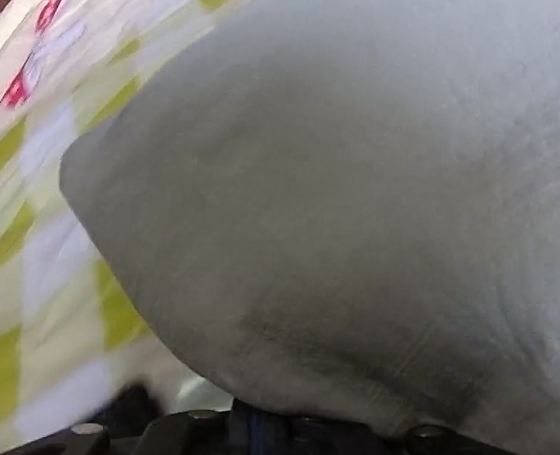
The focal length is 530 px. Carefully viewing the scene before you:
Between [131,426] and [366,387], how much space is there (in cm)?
9.0

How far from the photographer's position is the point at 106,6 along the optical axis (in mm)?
460

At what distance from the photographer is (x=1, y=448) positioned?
0.634 feet

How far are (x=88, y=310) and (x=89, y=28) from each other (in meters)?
0.329

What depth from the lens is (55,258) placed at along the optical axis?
25.0 cm

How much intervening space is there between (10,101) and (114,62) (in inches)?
6.98

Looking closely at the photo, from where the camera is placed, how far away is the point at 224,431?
9.5 centimetres

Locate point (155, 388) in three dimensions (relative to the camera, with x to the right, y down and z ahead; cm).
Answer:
(-4.2, 5.3, 17.1)

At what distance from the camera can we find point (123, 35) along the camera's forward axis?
0.381 m

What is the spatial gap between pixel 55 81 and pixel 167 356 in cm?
31.9

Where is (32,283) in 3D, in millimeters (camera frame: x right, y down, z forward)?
(-125, 27, 251)

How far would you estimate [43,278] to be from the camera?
249 millimetres

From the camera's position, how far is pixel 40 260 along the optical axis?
259 mm

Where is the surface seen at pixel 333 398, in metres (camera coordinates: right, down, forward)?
(0.010, 0.032, 0.099)

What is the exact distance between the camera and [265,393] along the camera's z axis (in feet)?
0.345

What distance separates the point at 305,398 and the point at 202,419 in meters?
0.021

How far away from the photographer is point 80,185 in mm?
157
